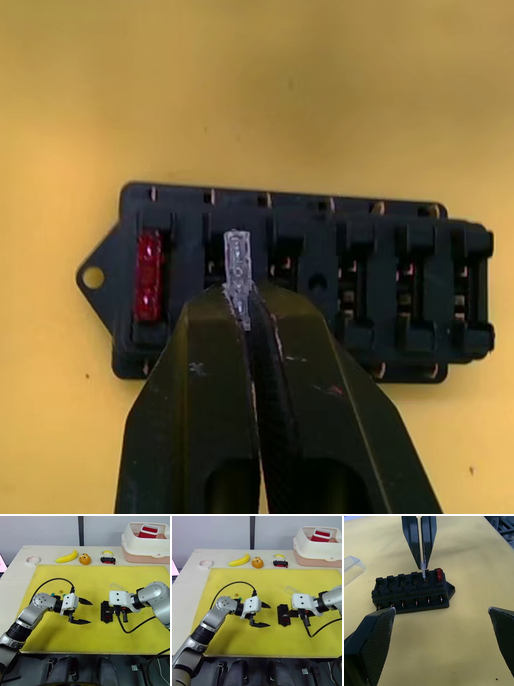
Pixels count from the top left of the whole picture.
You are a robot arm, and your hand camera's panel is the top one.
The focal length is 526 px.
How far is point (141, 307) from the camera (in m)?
0.115
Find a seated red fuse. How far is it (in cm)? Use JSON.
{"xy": [149, 275], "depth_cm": 11.5}
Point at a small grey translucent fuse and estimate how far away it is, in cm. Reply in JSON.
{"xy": [235, 260], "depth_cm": 11.0}
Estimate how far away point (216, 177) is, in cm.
14.1
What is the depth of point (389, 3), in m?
0.152
